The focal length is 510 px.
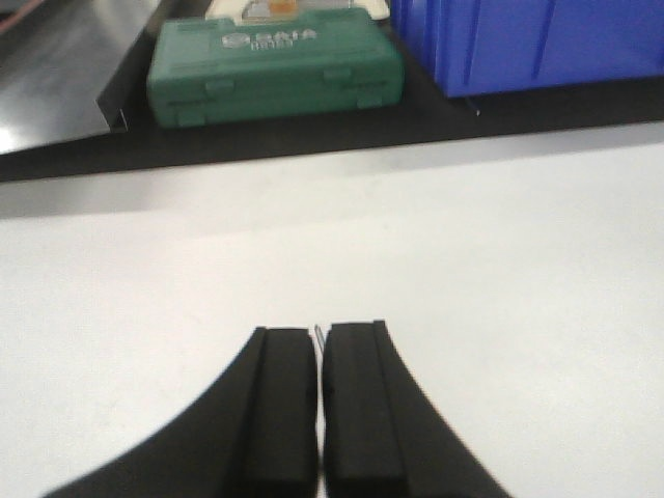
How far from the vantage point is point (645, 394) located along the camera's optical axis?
15.55 inches

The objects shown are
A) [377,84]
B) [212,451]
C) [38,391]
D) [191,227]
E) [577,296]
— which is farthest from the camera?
[377,84]

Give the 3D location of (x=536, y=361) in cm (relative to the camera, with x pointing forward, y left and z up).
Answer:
(42.3, -17.7, -11.3)

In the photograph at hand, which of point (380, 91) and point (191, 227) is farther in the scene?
point (380, 91)

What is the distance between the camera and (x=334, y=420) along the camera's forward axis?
0.264 feet

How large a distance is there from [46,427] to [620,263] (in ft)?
1.75

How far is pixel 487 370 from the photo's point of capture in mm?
418

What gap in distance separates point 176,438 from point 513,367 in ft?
1.31

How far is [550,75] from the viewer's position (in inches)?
28.73

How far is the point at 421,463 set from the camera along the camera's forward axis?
0.227ft

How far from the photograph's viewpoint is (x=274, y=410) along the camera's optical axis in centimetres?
8.4

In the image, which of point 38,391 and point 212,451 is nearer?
point 212,451

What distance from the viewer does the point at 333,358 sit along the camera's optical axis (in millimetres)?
95

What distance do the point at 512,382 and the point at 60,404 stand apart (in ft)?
1.18

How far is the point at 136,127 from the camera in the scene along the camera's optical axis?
0.70m

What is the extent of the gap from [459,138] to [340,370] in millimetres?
668

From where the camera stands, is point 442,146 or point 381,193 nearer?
point 381,193

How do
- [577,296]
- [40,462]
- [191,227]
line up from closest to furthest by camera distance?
1. [40,462]
2. [577,296]
3. [191,227]

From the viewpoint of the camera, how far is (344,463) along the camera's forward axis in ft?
0.23

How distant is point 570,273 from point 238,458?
50.2 cm

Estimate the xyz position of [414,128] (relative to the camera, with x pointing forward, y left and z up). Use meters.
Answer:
(0.715, -0.130, 0.134)

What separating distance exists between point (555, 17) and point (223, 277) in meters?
0.54

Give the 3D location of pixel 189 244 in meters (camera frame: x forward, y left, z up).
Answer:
(0.564, 0.145, -0.022)
